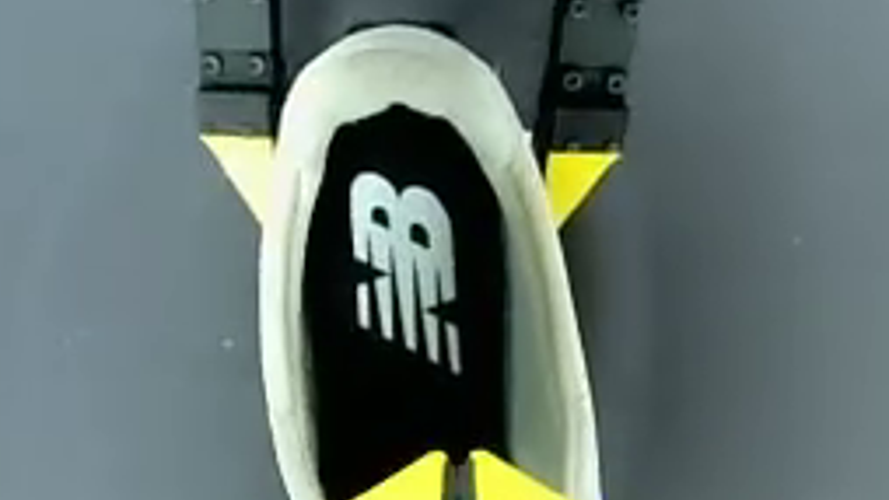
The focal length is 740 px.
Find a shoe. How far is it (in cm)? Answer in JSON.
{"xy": [418, 316], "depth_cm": 20.8}
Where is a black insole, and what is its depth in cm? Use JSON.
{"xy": [404, 243], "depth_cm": 21.1}
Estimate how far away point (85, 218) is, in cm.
24.8
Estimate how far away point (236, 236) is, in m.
0.249
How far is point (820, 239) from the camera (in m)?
0.253
